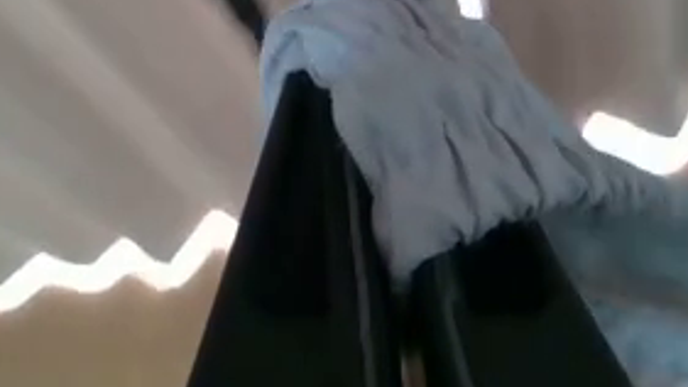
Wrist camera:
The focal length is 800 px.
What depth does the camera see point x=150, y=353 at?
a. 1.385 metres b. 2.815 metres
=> a.
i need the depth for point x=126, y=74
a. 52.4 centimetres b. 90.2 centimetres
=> b.
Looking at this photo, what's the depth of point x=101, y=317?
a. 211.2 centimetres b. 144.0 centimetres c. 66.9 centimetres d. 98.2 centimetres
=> b.
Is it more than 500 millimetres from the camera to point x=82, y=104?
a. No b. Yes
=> b.
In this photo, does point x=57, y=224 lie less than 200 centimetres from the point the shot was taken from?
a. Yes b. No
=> a.
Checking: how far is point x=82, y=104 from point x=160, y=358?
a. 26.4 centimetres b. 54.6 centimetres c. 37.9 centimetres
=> b.
